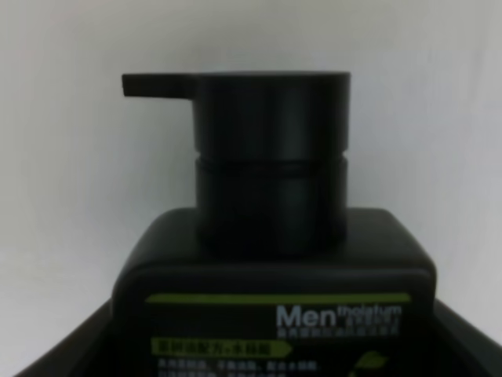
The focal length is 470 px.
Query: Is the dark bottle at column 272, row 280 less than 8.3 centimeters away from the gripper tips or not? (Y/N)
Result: Y
